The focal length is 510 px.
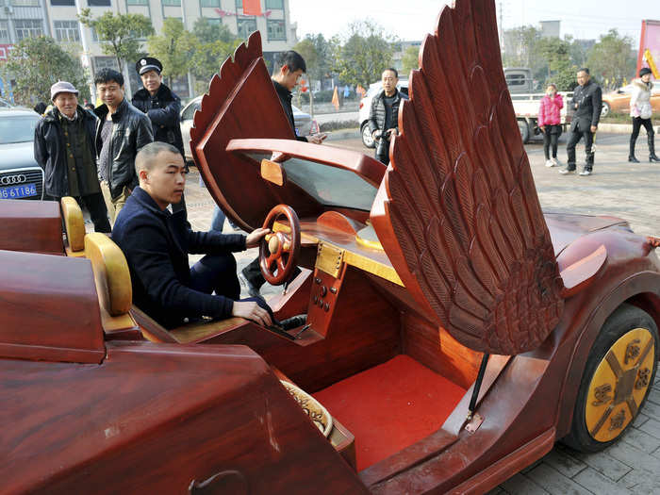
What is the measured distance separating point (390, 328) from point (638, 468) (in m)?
1.23

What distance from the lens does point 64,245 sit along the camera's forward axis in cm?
225

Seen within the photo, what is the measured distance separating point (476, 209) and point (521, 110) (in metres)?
12.6

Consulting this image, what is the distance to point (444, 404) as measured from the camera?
2.38 meters

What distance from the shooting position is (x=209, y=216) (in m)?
7.09

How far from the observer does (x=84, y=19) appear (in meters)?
25.0

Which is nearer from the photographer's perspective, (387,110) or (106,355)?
(106,355)

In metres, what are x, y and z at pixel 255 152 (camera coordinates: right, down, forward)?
(-0.37, -0.48, 2.56)

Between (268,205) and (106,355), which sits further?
(268,205)

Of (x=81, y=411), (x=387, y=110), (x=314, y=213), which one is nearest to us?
(x=81, y=411)

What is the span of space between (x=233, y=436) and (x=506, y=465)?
3.63 feet

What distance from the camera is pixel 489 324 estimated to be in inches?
62.3

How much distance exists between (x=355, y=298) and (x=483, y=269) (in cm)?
107

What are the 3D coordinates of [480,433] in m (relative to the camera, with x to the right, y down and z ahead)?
(0.53, 0.66, 1.81)

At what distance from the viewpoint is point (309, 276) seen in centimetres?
287

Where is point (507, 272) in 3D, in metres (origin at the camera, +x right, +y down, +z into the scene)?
(0.54, 0.08, 1.57)

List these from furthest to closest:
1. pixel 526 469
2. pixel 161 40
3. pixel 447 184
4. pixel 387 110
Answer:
pixel 161 40 → pixel 387 110 → pixel 526 469 → pixel 447 184

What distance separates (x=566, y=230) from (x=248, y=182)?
161 centimetres

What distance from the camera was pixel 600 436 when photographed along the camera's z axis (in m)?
2.15

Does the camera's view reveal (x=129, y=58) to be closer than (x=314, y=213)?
No

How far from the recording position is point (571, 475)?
2.14 m

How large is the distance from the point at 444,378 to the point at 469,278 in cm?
124

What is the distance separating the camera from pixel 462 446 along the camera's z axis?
1783 millimetres
